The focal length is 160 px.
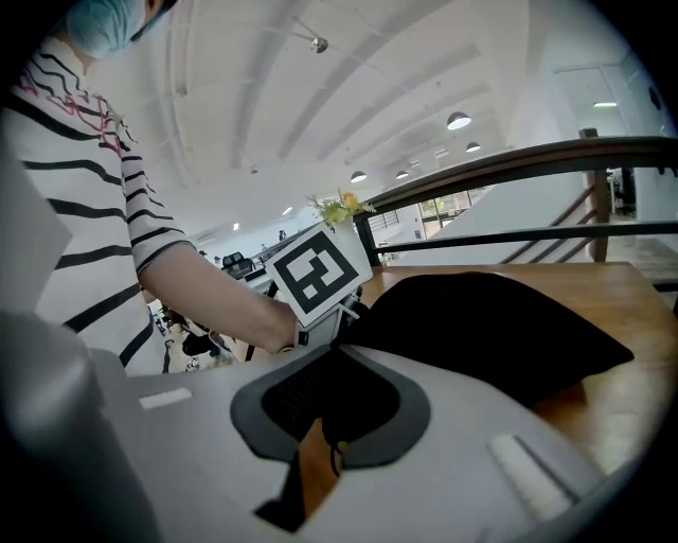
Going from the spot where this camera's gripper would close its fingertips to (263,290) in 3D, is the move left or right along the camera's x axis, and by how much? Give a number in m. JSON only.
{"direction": "left", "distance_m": 0.610}

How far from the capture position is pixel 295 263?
12.6cm

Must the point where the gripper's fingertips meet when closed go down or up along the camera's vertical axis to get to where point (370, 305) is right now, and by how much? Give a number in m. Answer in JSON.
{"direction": "down", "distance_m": 0.053}

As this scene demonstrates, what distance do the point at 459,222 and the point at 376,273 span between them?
1.568 metres

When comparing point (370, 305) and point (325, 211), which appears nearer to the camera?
point (370, 305)

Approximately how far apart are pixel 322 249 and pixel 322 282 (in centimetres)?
2.7

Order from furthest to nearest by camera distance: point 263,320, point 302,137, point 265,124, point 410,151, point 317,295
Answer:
1. point 410,151
2. point 302,137
3. point 265,124
4. point 263,320
5. point 317,295

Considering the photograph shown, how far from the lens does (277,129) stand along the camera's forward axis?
8.521ft

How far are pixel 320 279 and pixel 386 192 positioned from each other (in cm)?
58.4

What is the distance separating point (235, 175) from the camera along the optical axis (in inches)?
127.24

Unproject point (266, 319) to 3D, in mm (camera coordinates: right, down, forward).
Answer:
(-71, 54, 152)

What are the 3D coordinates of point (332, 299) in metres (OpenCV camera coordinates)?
(-0.003, 0.024, 0.115)

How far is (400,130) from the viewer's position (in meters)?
3.261

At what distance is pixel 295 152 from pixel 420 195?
13.815ft

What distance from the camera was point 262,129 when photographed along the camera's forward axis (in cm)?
242.2

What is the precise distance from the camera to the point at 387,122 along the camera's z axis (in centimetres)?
297.3

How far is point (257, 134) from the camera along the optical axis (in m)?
2.480

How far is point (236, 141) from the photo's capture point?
94.35 inches

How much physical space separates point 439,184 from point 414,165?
5.349 meters

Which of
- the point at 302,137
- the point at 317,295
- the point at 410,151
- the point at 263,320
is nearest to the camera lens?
the point at 317,295

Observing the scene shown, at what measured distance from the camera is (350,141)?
351.7 centimetres

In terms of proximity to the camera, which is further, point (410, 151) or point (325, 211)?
point (410, 151)

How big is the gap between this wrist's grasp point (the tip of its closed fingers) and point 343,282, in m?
0.045

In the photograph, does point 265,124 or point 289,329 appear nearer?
point 289,329

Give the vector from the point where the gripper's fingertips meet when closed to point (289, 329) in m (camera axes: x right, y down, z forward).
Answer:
(-0.040, 0.010, 0.045)

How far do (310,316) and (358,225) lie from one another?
0.733m

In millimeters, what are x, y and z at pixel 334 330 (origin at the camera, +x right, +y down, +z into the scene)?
(-1, 48, 117)
